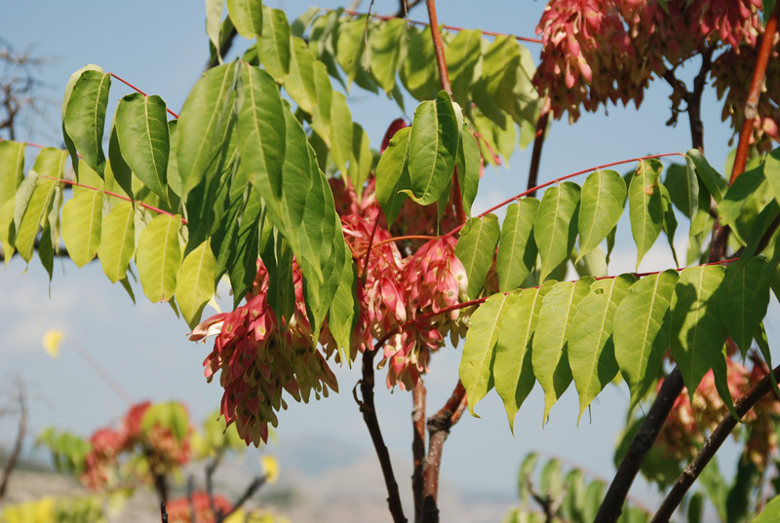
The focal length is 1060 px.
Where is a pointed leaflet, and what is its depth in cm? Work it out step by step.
Pixel: (595, 339)
Edges: (577, 421), (608, 279)
Span in pixels = √((608 − 577)² + (421 − 279)²) = 145 px
Real span ≈ 9.2 cm
Distance = focal length × real span / span in pixels = 1060 × 9.2 / 145 = 67.3 cm
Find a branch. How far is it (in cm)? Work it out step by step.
Pixel: (538, 145)
Edges: (530, 196), (546, 97)
Span in pixels = √((546 − 530)² + (196 − 97)²) = 100 px
Real span ≈ 9.3 cm
Distance = focal length × real span / span in pixels = 1060 × 9.3 / 100 = 98.6 cm
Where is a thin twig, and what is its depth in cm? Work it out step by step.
Pixel: (377, 436)
Edges: (364, 353), (399, 522)
Span in pixels = √((399 − 364)² + (522 − 353)²) = 173 px
Real span ≈ 12.5 cm
Distance = focal length × real span / span in pixels = 1060 × 12.5 / 173 = 76.6 cm
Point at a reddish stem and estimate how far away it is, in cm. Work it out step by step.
Pixel: (445, 26)
Edges: (330, 9), (542, 42)
Span in pixels = √((542 − 330)² + (42 − 9)²) = 215 px
Real span ≈ 20.3 cm
Distance = focal length × real span / span in pixels = 1060 × 20.3 / 215 = 100.1 cm
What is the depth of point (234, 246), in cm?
64.6
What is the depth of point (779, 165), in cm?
59.5
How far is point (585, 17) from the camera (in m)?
0.857
